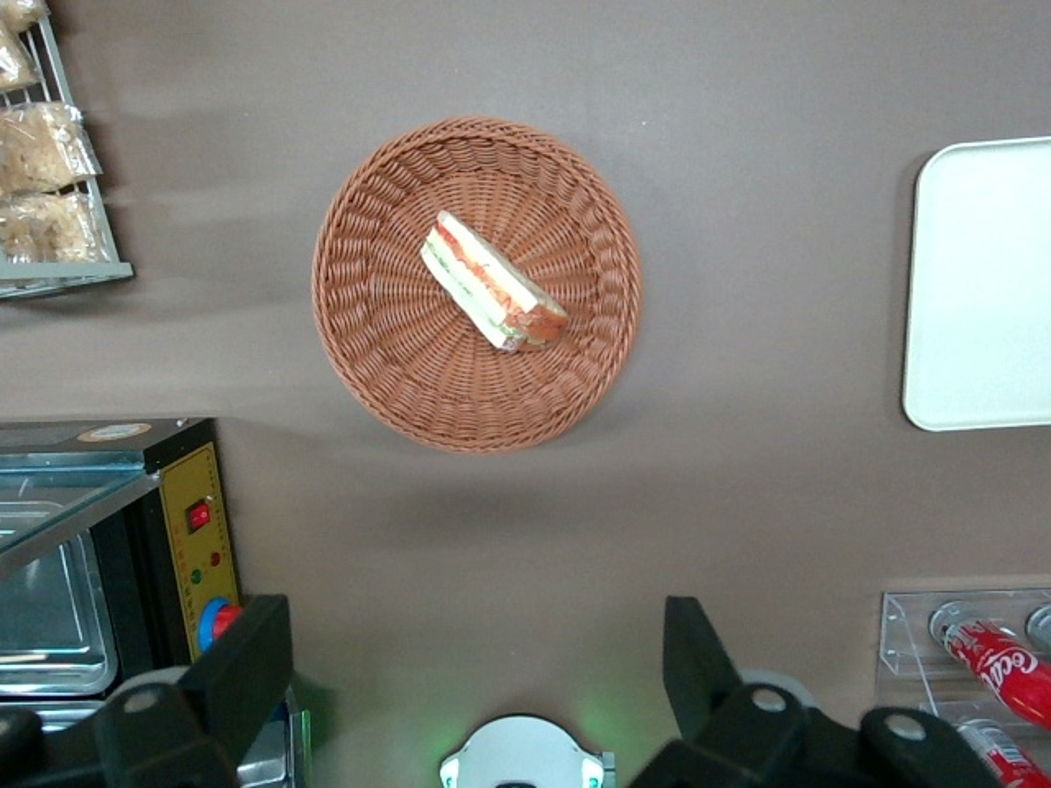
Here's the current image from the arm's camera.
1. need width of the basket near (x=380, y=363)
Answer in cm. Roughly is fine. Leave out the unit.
29
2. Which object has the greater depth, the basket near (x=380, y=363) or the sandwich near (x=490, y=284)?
basket
